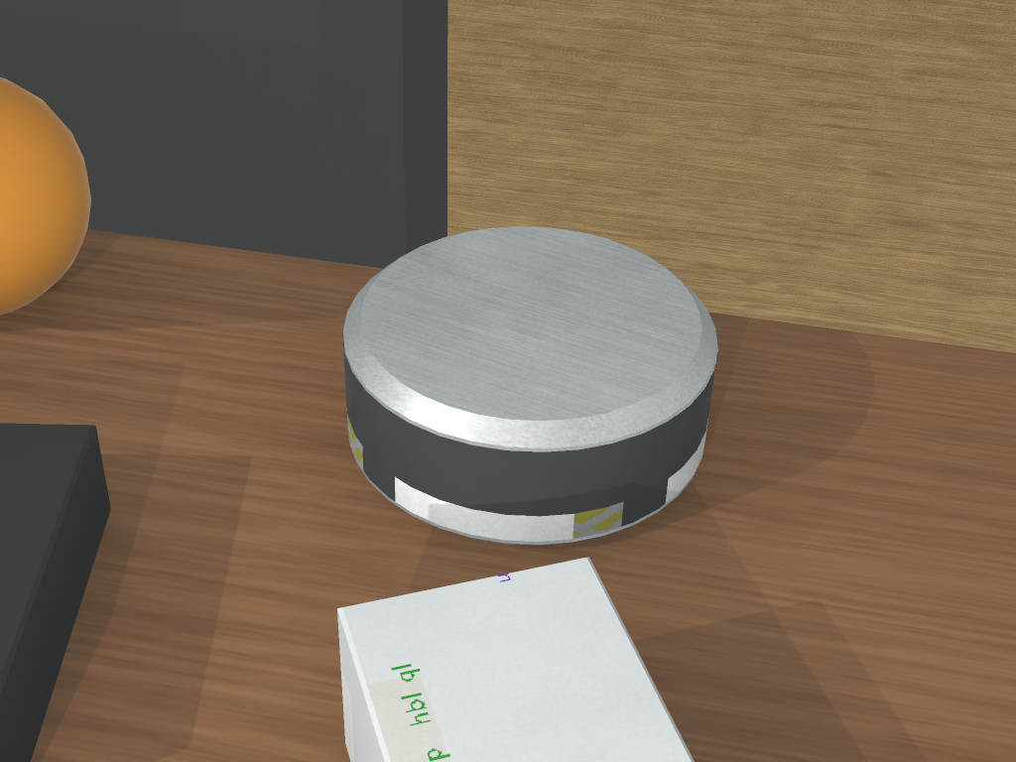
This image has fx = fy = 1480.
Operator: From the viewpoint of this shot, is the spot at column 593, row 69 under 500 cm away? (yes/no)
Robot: yes
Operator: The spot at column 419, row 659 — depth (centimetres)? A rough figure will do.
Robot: approx. 25 cm
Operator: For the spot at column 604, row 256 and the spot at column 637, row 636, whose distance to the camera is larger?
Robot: the spot at column 604, row 256
